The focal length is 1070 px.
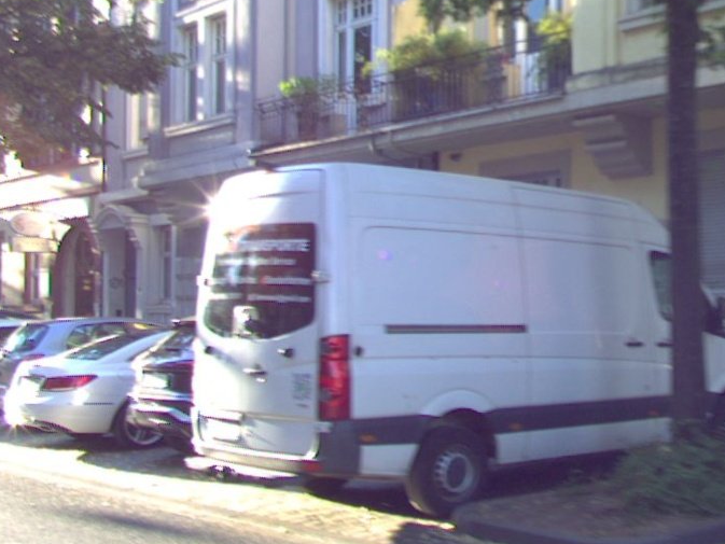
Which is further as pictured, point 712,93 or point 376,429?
point 712,93

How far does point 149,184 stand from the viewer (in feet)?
81.1

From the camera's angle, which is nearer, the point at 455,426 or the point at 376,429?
the point at 376,429

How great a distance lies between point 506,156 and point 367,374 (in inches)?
388

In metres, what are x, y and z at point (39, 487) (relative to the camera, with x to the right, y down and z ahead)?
(-2.97, 2.00, 11.17)

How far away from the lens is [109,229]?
90.9 feet

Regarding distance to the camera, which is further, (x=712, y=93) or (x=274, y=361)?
(x=712, y=93)

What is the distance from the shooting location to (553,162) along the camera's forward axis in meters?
16.1

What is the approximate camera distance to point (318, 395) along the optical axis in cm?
760

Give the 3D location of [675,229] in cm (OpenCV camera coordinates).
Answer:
(242, -32, 812)

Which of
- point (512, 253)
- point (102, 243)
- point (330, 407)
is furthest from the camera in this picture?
point (102, 243)

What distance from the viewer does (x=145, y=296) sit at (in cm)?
2686

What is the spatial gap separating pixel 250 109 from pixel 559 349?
13.8 meters

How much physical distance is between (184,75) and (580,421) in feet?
56.5

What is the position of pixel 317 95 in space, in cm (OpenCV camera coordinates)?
(-76, -322, 2103)

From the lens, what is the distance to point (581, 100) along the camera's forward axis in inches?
566

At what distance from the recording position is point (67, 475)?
39.0 ft

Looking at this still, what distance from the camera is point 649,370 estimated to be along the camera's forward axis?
9.45 m

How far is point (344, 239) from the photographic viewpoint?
7.70 m

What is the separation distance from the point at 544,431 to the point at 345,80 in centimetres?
1404

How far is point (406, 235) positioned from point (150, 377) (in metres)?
4.53

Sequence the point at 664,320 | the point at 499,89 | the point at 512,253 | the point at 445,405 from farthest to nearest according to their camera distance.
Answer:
the point at 499,89 > the point at 664,320 > the point at 512,253 > the point at 445,405

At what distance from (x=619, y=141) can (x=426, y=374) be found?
24.3ft
